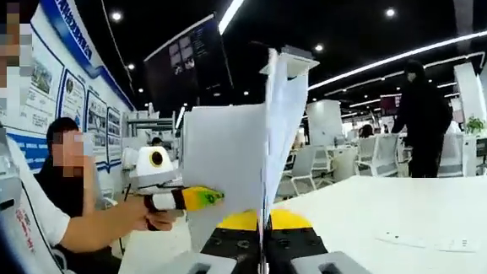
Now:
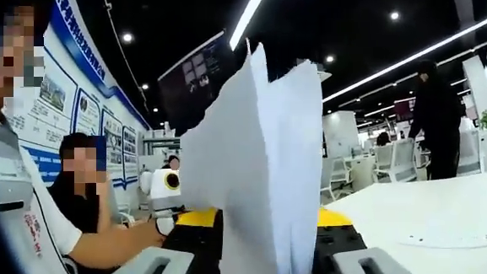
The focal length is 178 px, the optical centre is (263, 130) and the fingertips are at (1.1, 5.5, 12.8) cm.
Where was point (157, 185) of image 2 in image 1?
[142, 163]
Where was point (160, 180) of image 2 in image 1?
[145, 158]
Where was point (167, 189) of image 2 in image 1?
[152, 167]
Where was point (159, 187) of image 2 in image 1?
[145, 165]
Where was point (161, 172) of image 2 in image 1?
[146, 149]
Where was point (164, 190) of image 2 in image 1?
[149, 167]
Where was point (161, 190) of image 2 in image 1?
[146, 167]
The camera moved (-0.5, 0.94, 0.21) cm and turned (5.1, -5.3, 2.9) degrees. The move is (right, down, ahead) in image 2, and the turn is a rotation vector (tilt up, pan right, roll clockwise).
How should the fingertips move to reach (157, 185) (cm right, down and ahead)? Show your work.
Same point in image 1: (142, 163)
Lens distortion: too large to triangulate
Estimated depth ~ 22.2 cm
Right of the camera ~ -15.9 cm
Down from the camera ~ 8.3 cm
From the fingertips = (right, down, depth) - fingertips = (-15.9, 8.3, 22.2) - (1.1, 5.5, 12.8) = (-17.0, 2.8, 9.4) cm
Would closing now pinch that exact spot? no
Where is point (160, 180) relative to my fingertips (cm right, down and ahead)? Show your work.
Same point in image 1: (145, 158)
Lens distortion: too large to triangulate
Estimated depth ~ 22.9 cm
Right of the camera ~ -15.6 cm
Down from the camera ~ 7.7 cm
From the fingertips = (right, down, depth) - fingertips = (-15.6, 7.7, 22.9) - (1.1, 5.5, 12.8) = (-16.7, 2.2, 10.1) cm
Would closing now pinch that exact spot? no
